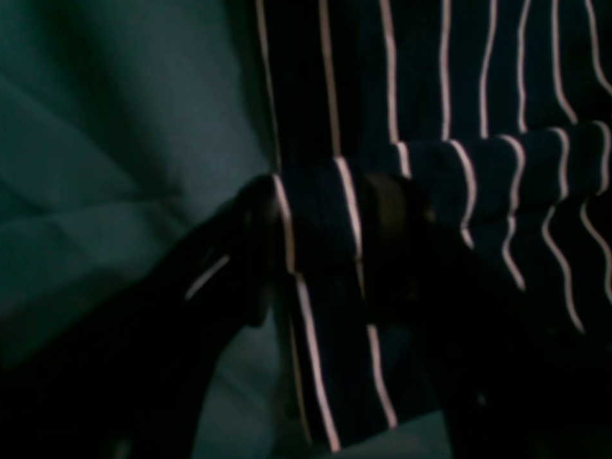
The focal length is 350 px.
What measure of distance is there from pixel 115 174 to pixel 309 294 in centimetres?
9.0

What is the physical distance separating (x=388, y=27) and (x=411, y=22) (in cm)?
1.2

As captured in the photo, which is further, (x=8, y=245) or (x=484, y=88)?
(x=484, y=88)

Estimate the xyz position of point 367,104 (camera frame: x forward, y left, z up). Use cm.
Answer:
(14.5, -2.6, 5.3)

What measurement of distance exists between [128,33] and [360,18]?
3.64 inches

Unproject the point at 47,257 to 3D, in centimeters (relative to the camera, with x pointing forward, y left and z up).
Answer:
(13.6, 9.6, -1.1)

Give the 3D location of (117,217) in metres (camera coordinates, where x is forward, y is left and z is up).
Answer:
(0.141, 0.073, 0.004)

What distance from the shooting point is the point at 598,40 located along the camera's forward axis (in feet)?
0.584

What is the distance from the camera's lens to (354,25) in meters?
0.143

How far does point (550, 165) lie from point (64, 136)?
0.683 feet

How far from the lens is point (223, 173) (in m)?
0.148

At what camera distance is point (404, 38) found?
147 millimetres

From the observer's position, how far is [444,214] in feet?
0.462

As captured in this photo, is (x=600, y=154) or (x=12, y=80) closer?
(x=12, y=80)

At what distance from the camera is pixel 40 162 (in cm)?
13.7

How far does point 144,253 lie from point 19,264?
0.043 m

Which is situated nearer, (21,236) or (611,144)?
(21,236)

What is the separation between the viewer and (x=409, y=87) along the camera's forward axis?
0.487 ft

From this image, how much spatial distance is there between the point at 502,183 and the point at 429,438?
0.123 m

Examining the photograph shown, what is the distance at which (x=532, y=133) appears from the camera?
0.517 feet

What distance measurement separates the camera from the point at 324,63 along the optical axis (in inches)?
5.67
